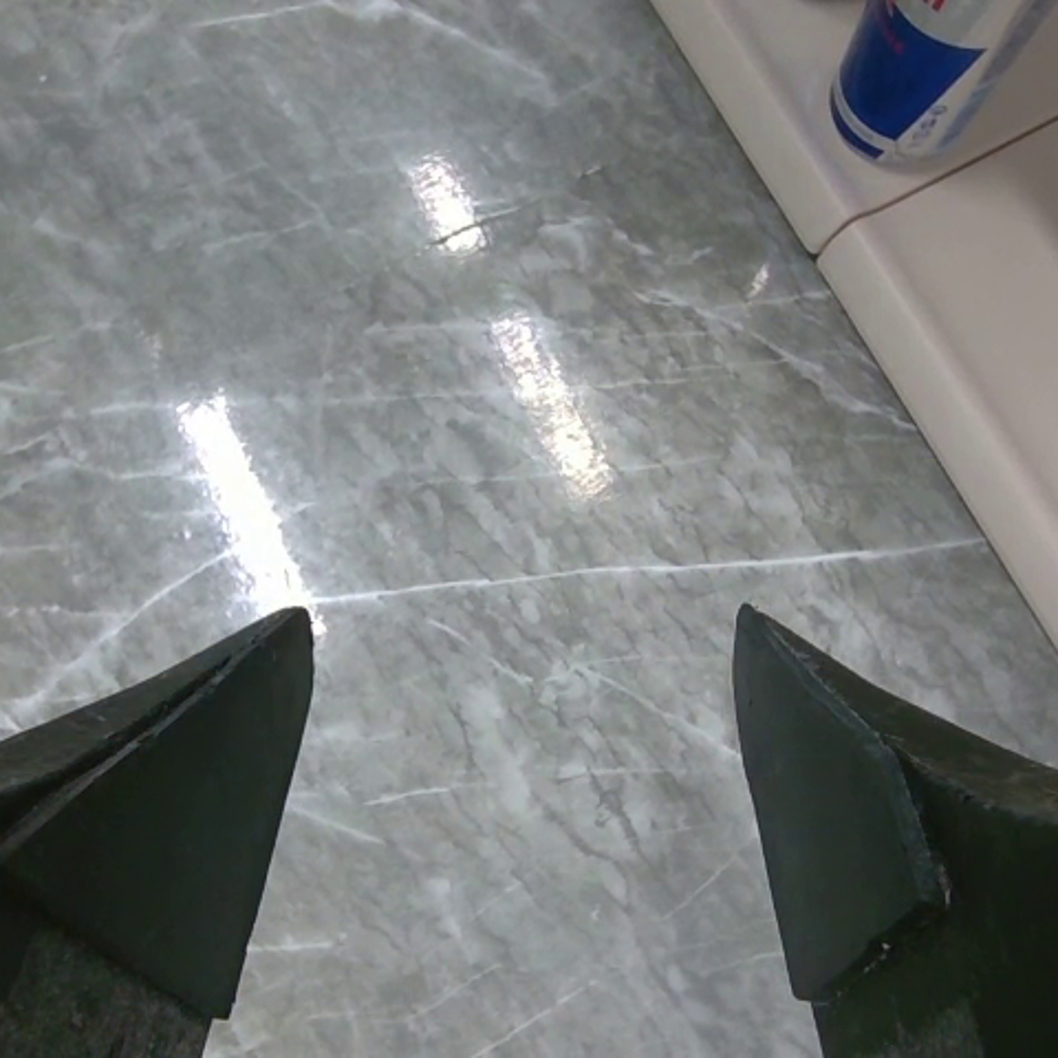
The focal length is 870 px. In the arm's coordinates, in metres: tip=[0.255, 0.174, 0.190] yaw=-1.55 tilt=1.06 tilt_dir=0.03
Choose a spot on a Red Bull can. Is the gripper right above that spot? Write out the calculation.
Red Bull can: pixel (924, 60)
Spot straight below the gripper: (546, 660)
Gap right in the image ≈ 0.124 m
Gap up in the image ≈ 0.187 m
Image right, in the arm's axes = (cos(yaw), sin(yaw)) = (cos(-1.55), sin(-1.55)) = (0.021, -1.000)
Image up, in the arm's axes = (-sin(yaw), cos(yaw)) = (1.000, 0.021)
Move = gap right * image right + gap up * image up = 0.124 * (0.021, -1.000) + 0.187 * (1.000, 0.021) = (0.190, -0.120) m
New position = tip + move = (0.255, 0.174) + (0.190, -0.120) = (0.445, 0.054) m
Distance to move = sqrt(0.190^2 + (-0.120)^2) = 0.225 m
Lined up (within 0.02 m)? 0.225 >= 0.02, so no
